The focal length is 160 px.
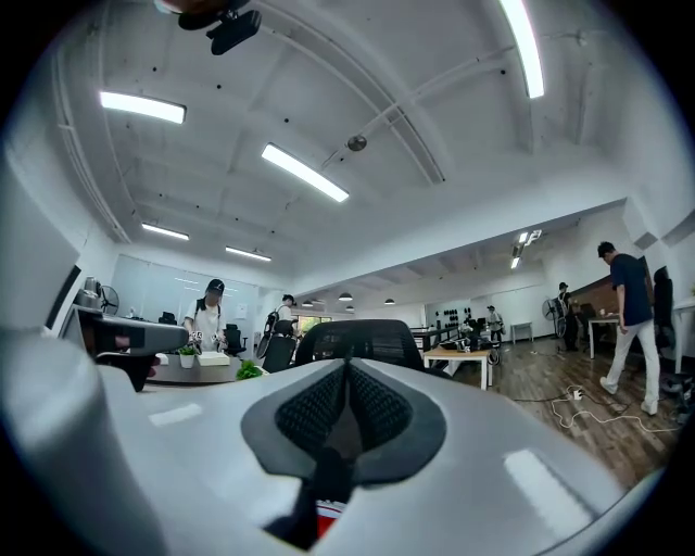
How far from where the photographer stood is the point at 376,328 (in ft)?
1.455

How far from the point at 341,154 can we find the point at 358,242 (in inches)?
68.89

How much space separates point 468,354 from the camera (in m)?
1.479

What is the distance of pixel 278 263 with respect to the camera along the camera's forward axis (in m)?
5.255

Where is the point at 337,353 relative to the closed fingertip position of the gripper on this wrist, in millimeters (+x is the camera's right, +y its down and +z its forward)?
(-24, 162, 337)

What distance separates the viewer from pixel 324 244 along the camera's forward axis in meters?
4.383

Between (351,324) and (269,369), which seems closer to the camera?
(351,324)

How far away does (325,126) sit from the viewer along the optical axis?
1761mm

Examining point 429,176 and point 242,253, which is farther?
point 242,253

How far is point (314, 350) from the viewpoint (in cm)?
44.9

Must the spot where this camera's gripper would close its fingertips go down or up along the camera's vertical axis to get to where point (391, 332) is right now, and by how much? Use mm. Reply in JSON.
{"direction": "down", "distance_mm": 89}

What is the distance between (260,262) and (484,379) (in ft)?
19.021

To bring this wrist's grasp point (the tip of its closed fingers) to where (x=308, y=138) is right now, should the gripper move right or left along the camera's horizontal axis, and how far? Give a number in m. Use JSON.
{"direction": "left", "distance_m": 0.563}

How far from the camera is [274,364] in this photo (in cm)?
128.8

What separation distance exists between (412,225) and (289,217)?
9.133 feet

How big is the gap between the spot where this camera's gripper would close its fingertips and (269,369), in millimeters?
1569

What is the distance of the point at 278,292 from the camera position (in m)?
5.172

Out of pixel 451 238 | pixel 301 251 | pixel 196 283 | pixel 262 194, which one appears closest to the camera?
pixel 451 238

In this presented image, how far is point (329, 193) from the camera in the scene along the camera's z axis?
2.021 metres

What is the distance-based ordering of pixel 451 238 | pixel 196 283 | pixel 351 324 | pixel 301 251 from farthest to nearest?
1. pixel 301 251
2. pixel 196 283
3. pixel 451 238
4. pixel 351 324

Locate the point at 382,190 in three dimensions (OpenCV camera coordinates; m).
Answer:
(0.649, -1.646, 2.822)

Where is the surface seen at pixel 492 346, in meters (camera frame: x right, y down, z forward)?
(1.671, 0.796, 1.451)

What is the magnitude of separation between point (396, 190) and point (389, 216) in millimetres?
517

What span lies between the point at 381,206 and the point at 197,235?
501.2cm

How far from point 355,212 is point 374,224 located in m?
0.592

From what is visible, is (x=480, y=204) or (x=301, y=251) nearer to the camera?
(x=480, y=204)

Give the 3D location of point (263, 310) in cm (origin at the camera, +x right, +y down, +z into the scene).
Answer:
(-262.3, 98.3, 470.0)
